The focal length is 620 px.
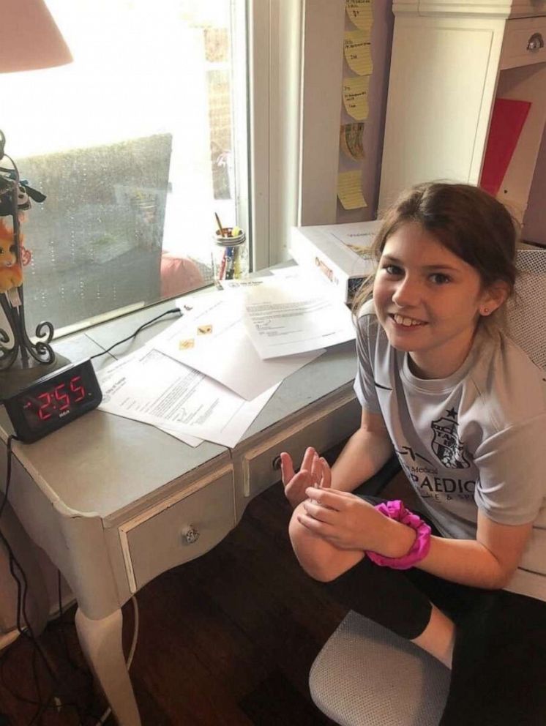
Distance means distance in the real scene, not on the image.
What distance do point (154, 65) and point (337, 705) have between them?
3.73 ft

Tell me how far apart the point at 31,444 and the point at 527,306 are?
77 centimetres

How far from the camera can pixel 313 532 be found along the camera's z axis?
32.5 inches

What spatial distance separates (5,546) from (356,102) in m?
1.19

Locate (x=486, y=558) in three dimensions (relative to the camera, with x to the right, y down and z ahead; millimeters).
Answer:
(289, 265, 838)

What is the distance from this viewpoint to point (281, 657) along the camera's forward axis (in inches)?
51.8

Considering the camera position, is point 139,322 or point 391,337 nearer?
point 391,337

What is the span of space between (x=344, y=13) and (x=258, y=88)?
22cm

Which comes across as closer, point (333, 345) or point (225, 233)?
point (333, 345)

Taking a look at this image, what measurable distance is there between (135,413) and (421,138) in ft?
2.93

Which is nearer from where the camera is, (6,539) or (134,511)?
(134,511)

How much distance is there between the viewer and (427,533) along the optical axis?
85 cm

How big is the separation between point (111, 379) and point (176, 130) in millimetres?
567

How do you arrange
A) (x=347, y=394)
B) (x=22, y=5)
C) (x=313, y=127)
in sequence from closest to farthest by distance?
(x=22, y=5) → (x=347, y=394) → (x=313, y=127)

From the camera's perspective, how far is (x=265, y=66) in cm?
129

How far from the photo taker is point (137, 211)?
1296 mm

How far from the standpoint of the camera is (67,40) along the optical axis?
1.06 metres

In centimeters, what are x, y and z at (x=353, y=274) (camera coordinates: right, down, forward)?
(15, -17, 117)

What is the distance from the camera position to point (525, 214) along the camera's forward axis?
68.9 inches

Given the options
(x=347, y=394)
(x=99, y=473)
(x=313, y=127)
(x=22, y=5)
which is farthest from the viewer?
(x=313, y=127)

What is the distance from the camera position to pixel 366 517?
80 centimetres

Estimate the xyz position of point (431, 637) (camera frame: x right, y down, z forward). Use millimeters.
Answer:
(215, 373, 839)

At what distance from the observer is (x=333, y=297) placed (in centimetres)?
124
